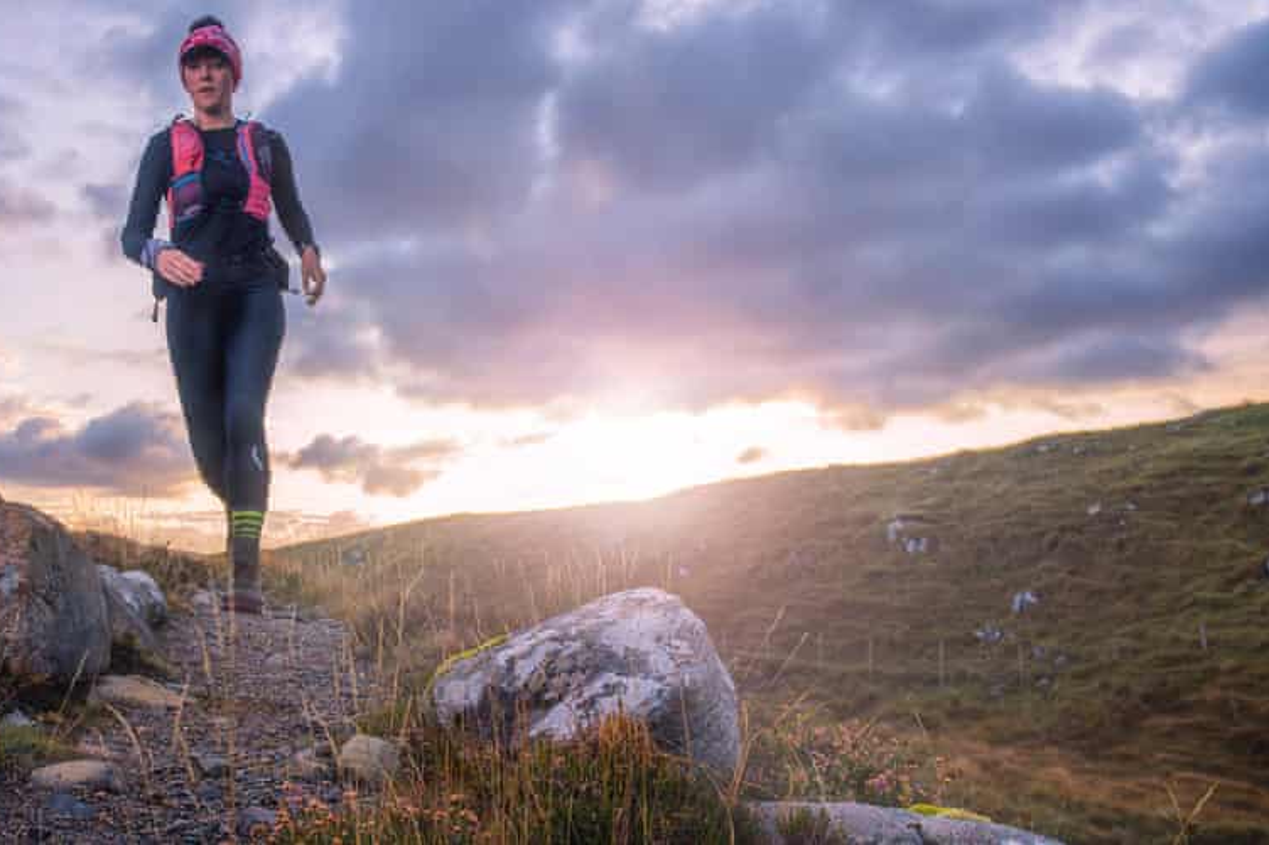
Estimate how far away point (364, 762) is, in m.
5.059
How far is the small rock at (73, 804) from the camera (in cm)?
435.5
